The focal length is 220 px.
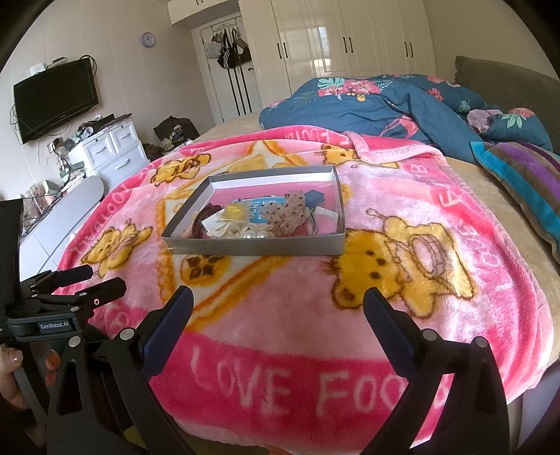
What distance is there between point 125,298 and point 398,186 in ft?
1.76

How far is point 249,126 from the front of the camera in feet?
3.81

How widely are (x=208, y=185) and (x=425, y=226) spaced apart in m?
0.47

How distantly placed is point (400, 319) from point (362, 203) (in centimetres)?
32.2

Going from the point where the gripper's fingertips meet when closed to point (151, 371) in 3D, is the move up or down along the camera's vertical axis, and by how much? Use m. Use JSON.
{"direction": "down", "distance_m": 0.018}

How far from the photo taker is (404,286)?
0.22 m

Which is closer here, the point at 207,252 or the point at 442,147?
the point at 207,252

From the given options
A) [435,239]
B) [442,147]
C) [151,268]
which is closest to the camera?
[435,239]

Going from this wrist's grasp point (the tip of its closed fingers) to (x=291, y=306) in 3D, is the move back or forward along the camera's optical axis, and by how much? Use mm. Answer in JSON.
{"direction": "forward", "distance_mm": 110}

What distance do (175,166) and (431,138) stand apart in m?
0.88

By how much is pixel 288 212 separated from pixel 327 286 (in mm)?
137

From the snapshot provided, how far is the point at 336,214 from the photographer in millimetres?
344

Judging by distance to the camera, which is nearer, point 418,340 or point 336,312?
point 418,340

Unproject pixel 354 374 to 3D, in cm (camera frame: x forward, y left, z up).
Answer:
(16.4, -7.3, -13.9)

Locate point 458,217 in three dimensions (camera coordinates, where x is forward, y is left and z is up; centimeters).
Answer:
(29.2, -33.1, 2.3)

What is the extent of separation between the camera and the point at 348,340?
19.1 centimetres

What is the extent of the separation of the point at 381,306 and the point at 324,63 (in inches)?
110.70

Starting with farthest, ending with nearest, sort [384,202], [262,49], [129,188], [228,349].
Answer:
[262,49] → [129,188] → [384,202] → [228,349]

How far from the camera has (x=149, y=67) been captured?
1.58 metres

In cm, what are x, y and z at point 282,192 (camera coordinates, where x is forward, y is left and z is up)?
(44.8, -0.9, 7.9)

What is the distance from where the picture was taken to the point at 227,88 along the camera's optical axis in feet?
9.23

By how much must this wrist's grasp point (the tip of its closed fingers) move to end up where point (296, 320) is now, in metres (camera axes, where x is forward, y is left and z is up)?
(0.093, -0.019, -0.064)

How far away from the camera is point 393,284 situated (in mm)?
232

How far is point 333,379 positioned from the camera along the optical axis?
165 millimetres

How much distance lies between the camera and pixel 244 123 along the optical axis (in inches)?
50.50

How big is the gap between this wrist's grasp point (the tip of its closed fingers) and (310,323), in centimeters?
11.4
